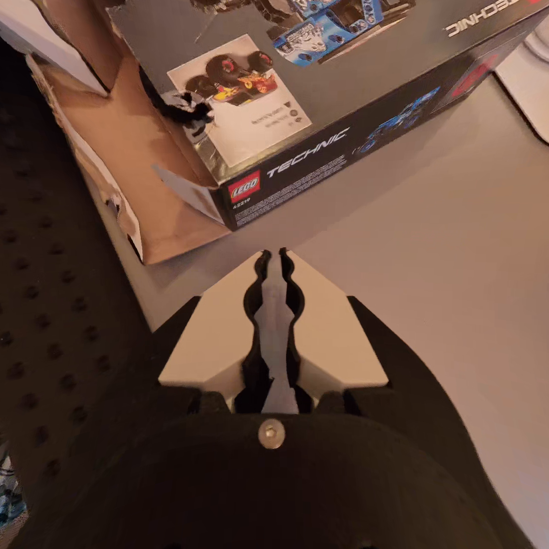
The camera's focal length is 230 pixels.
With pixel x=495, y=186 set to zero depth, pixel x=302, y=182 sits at -4 cm.
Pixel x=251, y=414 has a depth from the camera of 5 cm.
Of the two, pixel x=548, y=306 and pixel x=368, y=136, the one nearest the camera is pixel x=368, y=136.
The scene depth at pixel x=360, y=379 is 6 cm.
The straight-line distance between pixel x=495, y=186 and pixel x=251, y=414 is 28 cm.
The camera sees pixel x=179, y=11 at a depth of 13 cm.
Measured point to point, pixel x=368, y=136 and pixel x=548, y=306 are 21 cm apart.
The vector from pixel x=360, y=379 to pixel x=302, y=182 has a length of 15 cm.
